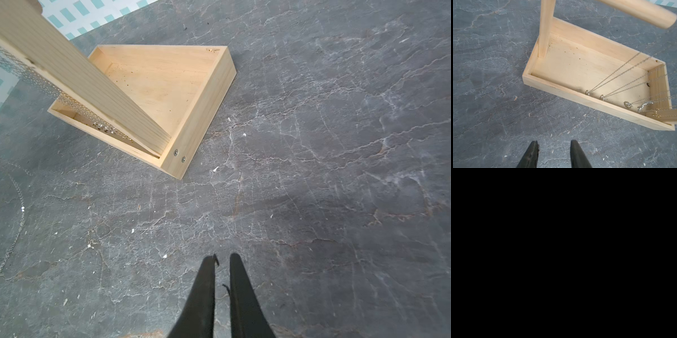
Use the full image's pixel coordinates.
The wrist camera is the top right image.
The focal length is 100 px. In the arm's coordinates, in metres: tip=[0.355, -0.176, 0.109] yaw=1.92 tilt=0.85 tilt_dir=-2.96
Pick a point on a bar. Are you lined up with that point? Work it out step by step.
Bar: at (640, 13)
Spot straight below the gripper: (542, 140)
Gap right in the picture ≈ 0.085 m
Gap up in the picture ≈ 0.120 m
Picture right, in the arm's axes = (cos(yaw), sin(yaw)) = (cos(1.92), sin(1.92)) = (-0.342, 0.940)
Picture up, in the arm's axes = (-sin(yaw), cos(yaw)) = (-0.940, -0.342)
Move = gap right × picture right + gap up × picture up = 0.085 × (-0.342, 0.940) + 0.120 × (-0.940, -0.342) = (-0.142, 0.039) m
New position = tip + move = (0.355, -0.176) + (-0.142, 0.039) = (0.213, -0.137) m
Distance to move = √((-0.142)² + 0.039²) = 0.147 m
Lined up (within 0.02 m)? 0.147 ≥ 0.02, so no
